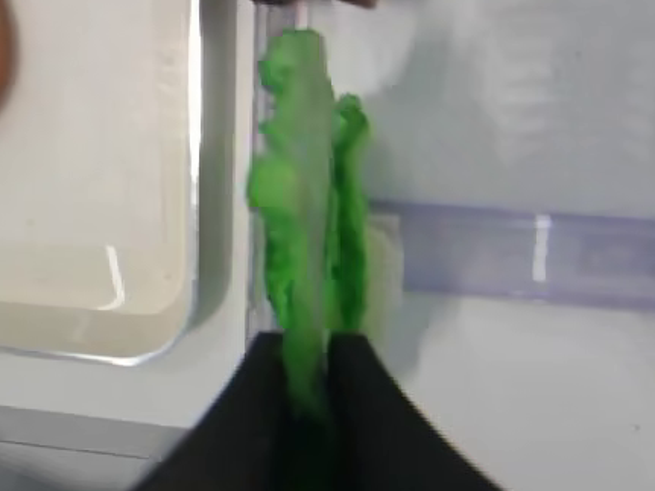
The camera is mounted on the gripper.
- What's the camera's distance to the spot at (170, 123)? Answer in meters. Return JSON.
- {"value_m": 0.278}
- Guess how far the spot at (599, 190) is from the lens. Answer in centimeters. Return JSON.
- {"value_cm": 27.1}
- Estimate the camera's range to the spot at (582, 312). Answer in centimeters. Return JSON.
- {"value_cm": 28.3}
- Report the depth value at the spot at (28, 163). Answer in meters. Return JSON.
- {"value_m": 0.287}
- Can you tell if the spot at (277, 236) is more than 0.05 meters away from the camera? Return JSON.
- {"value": true}
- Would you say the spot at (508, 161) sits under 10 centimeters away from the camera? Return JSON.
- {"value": false}
